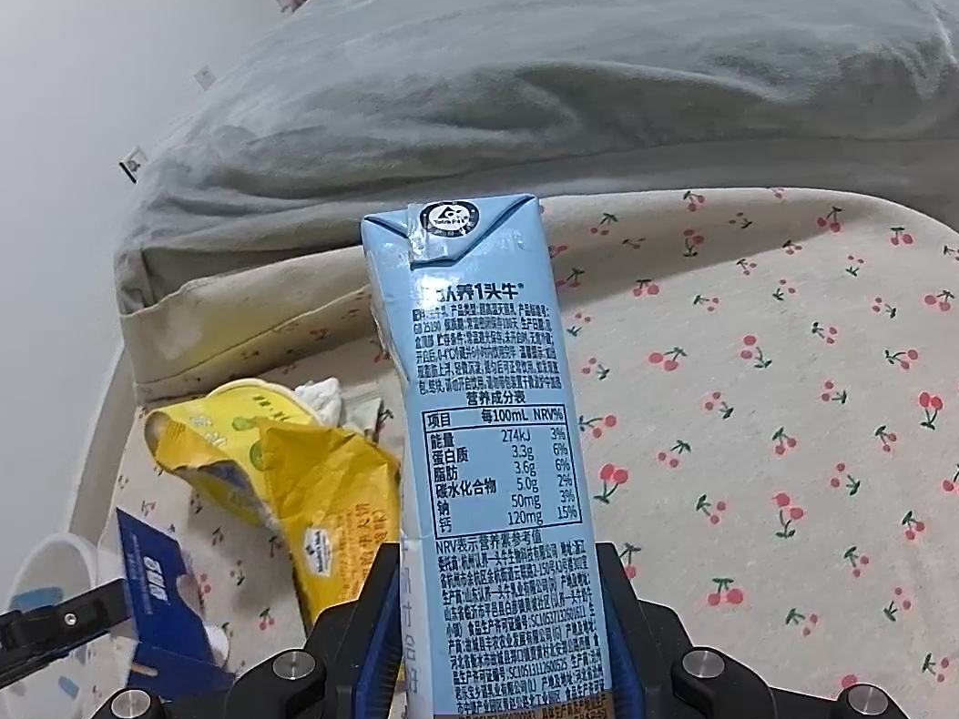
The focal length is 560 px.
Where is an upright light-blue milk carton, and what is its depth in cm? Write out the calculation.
Position in the image: (486, 460)
Edge pixels: (402, 532), (592, 516)
Apparent span = √((592 − 402)² + (532 − 516)²) = 191 px
Actual span ≈ 3.3 cm
Distance = focal length × actual span ÷ apparent span = 560 × 3.3 ÷ 191 = 9.7 cm
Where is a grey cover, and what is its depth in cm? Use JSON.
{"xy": [586, 49], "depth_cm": 25.6}
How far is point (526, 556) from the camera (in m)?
0.092
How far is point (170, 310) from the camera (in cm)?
30.7
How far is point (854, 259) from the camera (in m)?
0.246
